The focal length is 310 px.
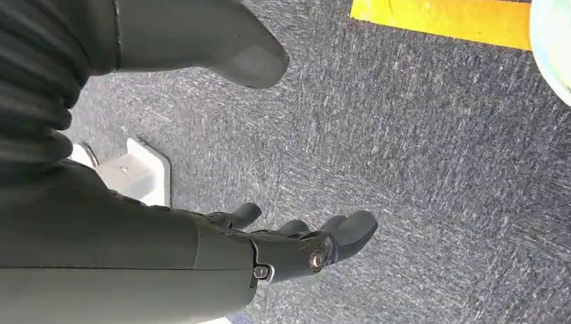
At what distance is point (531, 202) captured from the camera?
19.04 inches

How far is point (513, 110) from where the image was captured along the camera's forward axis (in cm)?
46.7

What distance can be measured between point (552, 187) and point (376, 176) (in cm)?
28.5

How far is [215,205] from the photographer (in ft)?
3.435

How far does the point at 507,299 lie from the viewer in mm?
547

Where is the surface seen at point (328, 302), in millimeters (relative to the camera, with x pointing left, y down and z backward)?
(-118, 381, -830)

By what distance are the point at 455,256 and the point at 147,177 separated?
1.046 m

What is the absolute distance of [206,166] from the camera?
40.17 inches

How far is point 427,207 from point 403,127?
16.1cm

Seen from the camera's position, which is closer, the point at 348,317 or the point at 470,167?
the point at 470,167

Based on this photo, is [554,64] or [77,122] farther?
[77,122]

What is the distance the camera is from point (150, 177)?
1.190 metres

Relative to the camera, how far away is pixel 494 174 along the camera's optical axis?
19.88 inches

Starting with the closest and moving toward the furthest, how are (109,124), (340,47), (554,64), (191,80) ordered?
(554,64) → (340,47) → (191,80) → (109,124)

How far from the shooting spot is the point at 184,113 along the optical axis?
3.340 feet

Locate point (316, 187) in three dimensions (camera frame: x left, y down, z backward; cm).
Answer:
(-7.6, 6.1, -75.1)

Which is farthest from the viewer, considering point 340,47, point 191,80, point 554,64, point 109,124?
point 109,124

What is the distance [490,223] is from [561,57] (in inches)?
11.00

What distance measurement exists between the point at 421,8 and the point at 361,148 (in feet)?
0.895

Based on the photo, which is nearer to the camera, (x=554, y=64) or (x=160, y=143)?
(x=554, y=64)

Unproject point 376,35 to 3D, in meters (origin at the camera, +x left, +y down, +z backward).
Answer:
(-0.167, -0.233, -0.570)

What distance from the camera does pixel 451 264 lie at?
23.32 inches

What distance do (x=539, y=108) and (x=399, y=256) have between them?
0.377 m
